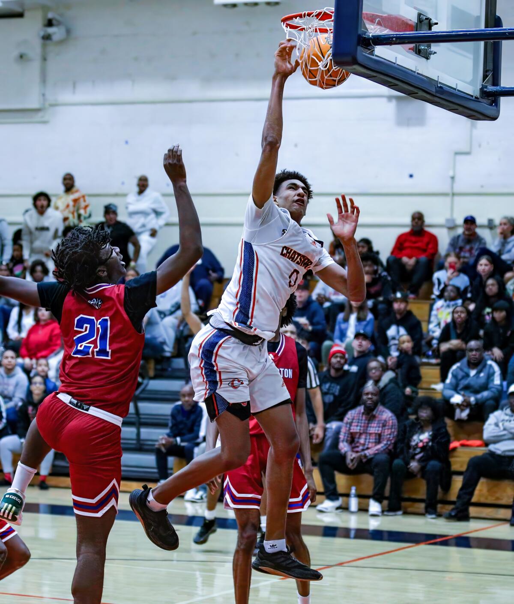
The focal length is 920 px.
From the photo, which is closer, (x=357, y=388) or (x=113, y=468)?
(x=113, y=468)

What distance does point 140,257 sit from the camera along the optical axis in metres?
16.8

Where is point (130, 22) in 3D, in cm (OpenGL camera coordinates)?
(-250, 553, -1817)

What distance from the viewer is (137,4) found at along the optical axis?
59.8ft

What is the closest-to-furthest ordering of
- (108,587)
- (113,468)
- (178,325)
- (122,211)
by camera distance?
(113,468) → (108,587) → (178,325) → (122,211)

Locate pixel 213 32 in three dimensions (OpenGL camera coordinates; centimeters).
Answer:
(-83, 517, -1761)

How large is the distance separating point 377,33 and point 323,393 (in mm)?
7635

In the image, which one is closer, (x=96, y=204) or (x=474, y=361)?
(x=474, y=361)

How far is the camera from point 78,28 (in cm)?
1848

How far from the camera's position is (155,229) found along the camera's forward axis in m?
17.1

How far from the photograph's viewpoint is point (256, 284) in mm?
4992

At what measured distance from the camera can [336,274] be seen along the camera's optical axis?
5383 mm

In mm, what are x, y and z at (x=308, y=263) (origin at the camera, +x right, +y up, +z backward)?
(291, 217, -5219)

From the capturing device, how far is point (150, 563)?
25.9ft

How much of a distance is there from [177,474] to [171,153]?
1736mm

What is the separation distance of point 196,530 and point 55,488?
381cm

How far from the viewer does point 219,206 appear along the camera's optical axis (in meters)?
17.5

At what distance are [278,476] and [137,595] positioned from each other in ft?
6.96

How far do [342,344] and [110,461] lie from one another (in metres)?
8.88

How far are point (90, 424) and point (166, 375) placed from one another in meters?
10.1

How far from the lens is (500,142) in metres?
15.9

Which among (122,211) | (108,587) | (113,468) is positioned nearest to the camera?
(113,468)

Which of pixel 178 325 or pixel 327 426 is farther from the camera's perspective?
pixel 178 325
